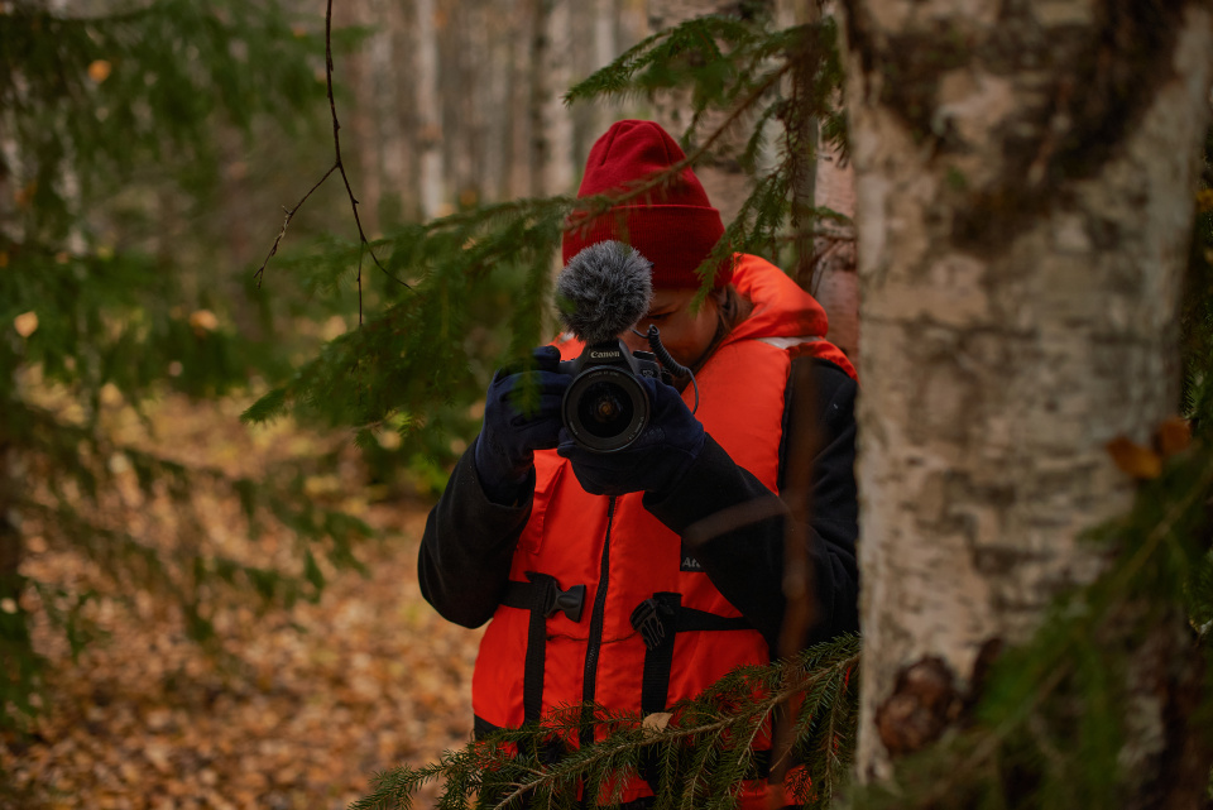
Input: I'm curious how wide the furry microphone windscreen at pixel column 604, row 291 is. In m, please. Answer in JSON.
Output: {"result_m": 0.098}
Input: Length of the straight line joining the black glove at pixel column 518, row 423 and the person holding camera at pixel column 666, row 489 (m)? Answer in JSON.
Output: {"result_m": 0.179}
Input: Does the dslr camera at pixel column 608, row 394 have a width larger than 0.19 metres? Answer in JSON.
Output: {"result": false}
